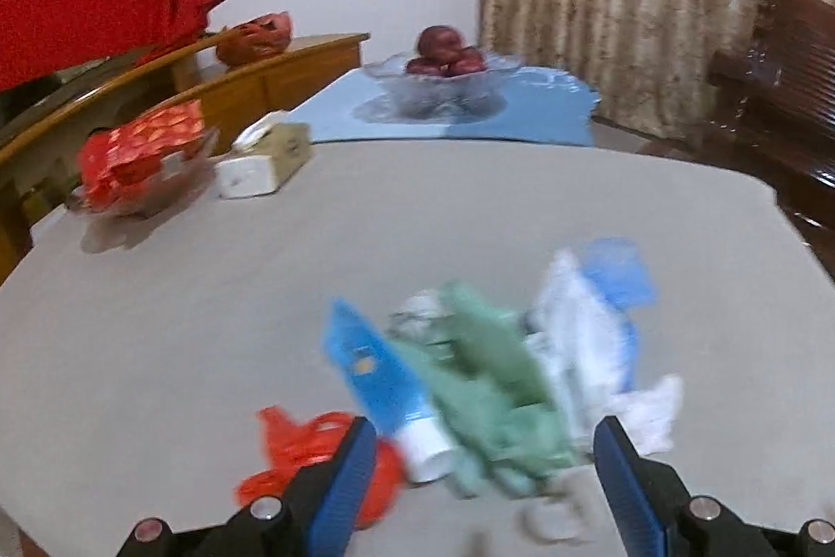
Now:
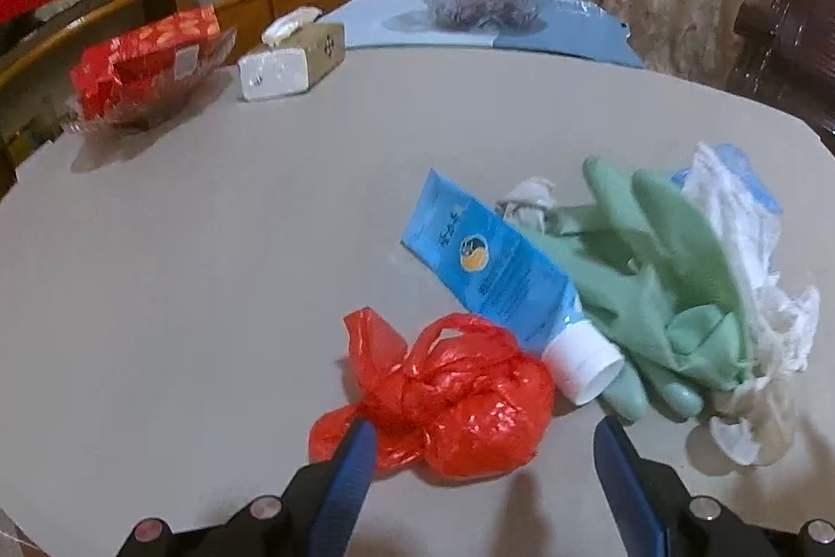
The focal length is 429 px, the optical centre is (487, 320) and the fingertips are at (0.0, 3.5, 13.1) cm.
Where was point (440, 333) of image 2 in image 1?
[319, 426]
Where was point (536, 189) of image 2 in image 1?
[422, 302]
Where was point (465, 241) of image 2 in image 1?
[356, 351]
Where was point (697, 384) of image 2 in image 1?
[523, 469]
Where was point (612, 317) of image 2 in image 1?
[456, 413]
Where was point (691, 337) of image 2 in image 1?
[515, 432]
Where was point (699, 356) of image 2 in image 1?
[519, 448]
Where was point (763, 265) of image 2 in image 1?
[606, 362]
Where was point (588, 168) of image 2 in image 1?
[450, 288]
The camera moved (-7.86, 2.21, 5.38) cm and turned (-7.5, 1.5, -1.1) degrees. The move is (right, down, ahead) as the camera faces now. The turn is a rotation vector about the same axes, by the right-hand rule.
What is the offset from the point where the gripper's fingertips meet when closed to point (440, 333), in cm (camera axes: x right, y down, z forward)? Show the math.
Match in image 1: (319, 426)
Lens distortion: too large to triangulate
Depth by eye ≈ 15.8 cm
Right of the camera = (x − centre x) × depth ÷ focal length = (440 − 487) × 15.8 ÷ 429 = -1.7 cm
Down from the camera = (y − centre y) × depth ÷ focal length = (333 − 320) × 15.8 ÷ 429 = 0.5 cm
Offset = (right, down, depth) − fingertips = (-1.7, 0.5, 15.8) − (0.0, 3.5, 13.1) = (-1.7, -3.0, 2.7) cm
Between the fingers? no
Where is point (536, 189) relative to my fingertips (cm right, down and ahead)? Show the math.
Match in image 1: (422, 302)
Lens distortion: small
Corrected for the turn = (422, 302) rotated by (7.5, -1.5, 1.1) degrees = (410, 244)
Shift in x = 410 − 536 = -126 px
Pixels from centre = 410 − 487 = -77 px
Depth = (focal length × move right − pixels from centre × move ahead) ÷ shift = (429 × (-7.86) − (-77) × 5.38) ÷ (-126) = (-3371.94 − (-414.26)) ÷ (-126) = -2957.68 ÷ (-126) = 23.5 cm
Right of the camera ≈ 2.8 cm
Down from the camera ≈ -7.5 cm
Offset = (right, down, depth) − fingertips = (2.8, -7.5, 23.5) − (0.0, 3.5, 13.1) = (2.8, -11.0, 10.4) cm
Between the fingers? no
